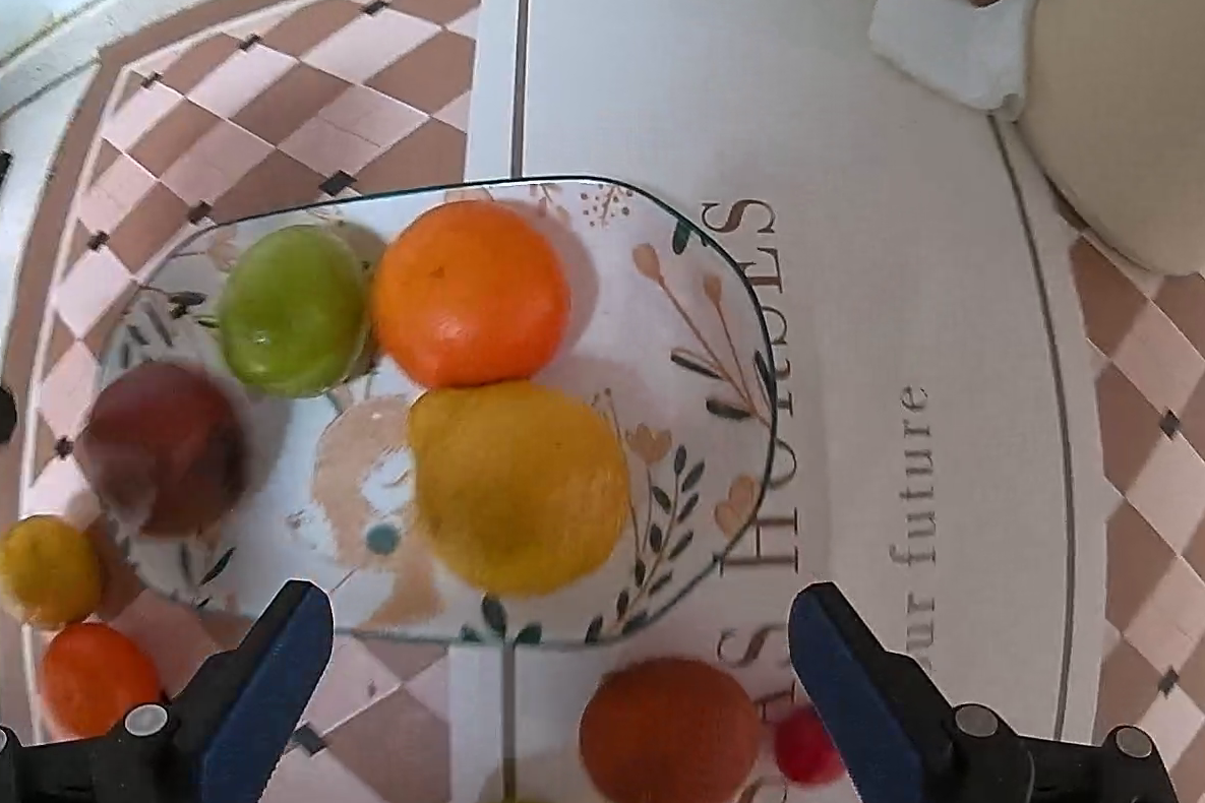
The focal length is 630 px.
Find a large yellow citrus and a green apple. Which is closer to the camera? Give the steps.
Large yellow citrus: at (518, 485), depth ≈ 15.8 cm
Green apple: at (292, 311), depth ≈ 18.6 cm
Compare the depths: 15.8 < 18.6
Closer: large yellow citrus
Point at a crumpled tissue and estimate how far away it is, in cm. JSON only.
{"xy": [950, 42], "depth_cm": 21.9}
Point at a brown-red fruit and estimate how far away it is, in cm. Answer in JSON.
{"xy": [669, 738], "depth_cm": 15.5}
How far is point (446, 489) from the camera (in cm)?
15.9
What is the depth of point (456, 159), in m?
0.252
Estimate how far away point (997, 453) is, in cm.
19.9
